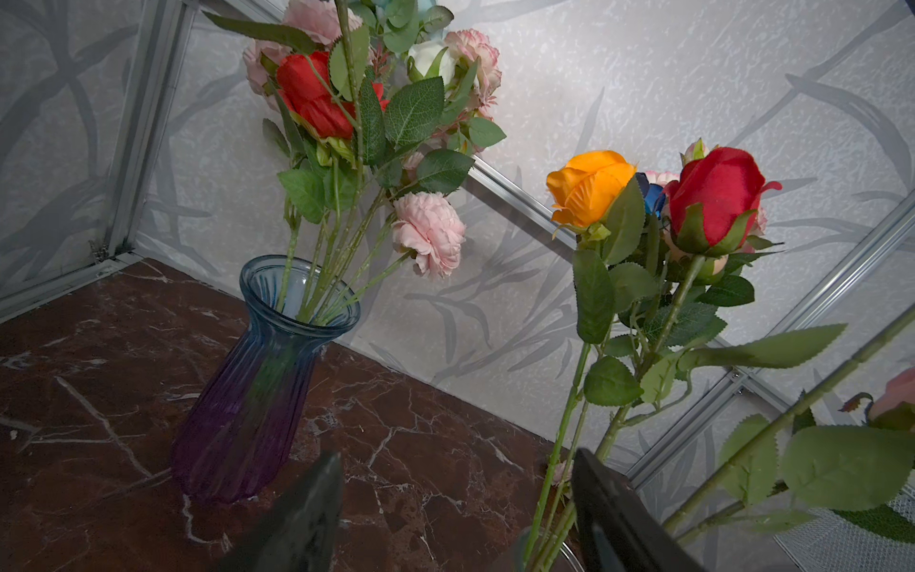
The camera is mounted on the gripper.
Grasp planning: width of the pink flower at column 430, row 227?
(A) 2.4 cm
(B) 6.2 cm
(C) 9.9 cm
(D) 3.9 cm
B
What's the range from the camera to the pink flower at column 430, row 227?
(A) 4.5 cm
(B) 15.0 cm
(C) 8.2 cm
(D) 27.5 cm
D
